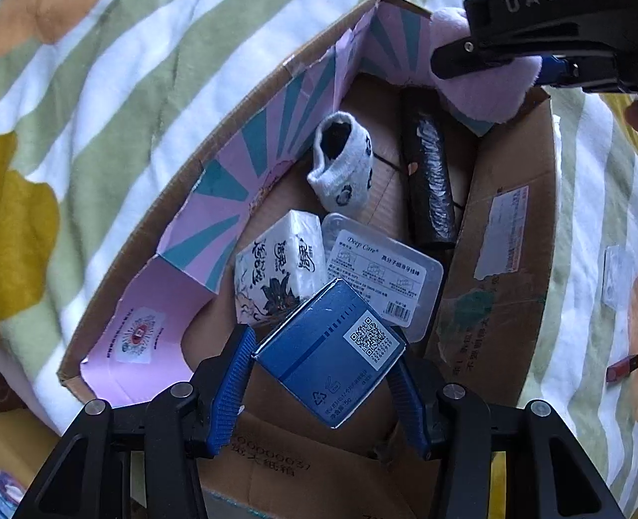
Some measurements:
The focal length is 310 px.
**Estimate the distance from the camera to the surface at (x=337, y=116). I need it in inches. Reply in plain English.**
7.5 in from the camera.

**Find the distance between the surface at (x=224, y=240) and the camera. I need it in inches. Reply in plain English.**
6.6 in from the camera.

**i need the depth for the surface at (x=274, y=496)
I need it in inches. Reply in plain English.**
Roughly 3.9 in.

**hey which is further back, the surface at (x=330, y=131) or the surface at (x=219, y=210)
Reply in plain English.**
The surface at (x=330, y=131).

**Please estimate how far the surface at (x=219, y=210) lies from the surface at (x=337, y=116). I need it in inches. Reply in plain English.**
Straight line: 4.1 in.

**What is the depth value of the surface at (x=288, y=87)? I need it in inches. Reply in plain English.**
Estimated at 5.3 in.

